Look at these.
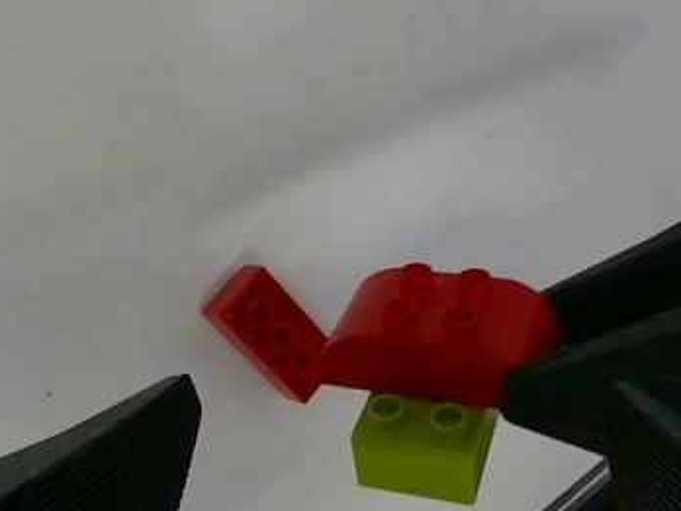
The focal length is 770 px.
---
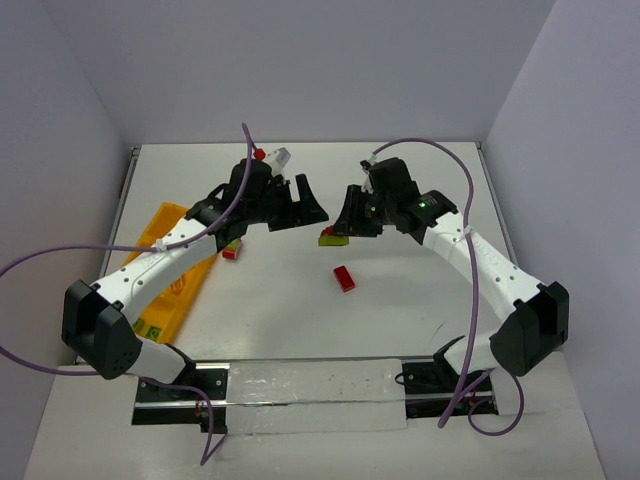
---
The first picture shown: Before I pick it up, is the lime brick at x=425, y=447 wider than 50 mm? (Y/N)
N
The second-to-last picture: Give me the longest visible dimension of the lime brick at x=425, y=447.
Approximately 34 mm
